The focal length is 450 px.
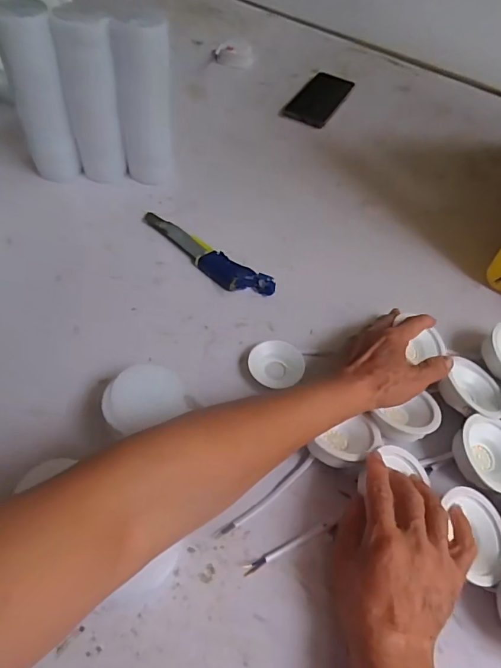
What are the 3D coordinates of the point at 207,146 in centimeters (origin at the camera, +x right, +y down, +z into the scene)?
(-6.8, -29.6, 71.8)

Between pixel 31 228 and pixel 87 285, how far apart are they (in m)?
0.124

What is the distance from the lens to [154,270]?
54.6cm

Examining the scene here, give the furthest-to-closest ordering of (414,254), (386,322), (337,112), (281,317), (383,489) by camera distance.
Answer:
(337,112), (414,254), (281,317), (386,322), (383,489)

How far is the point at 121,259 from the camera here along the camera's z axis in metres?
0.553

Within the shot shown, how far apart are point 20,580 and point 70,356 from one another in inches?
11.99

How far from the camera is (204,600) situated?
0.350m

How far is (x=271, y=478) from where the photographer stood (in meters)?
0.410

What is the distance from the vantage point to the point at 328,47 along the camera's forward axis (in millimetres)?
956

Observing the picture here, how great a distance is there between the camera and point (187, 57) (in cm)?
87.2

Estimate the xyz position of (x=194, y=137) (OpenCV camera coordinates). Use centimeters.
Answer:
(-8.9, -31.1, 72.0)

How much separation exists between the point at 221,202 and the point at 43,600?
1.772ft

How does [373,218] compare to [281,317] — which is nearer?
[281,317]

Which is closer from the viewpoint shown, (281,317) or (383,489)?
(383,489)

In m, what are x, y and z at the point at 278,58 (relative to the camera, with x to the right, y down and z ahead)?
(0.055, -0.552, 0.908)

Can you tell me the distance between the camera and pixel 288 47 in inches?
37.85

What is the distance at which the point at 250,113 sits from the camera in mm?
778

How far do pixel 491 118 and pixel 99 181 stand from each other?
77.1 centimetres

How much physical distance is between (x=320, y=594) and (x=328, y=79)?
0.851 metres

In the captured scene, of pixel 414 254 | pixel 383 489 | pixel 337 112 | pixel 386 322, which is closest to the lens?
pixel 383 489

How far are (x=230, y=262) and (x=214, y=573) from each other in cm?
33.4

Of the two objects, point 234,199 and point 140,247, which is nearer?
point 140,247

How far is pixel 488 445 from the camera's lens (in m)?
0.432
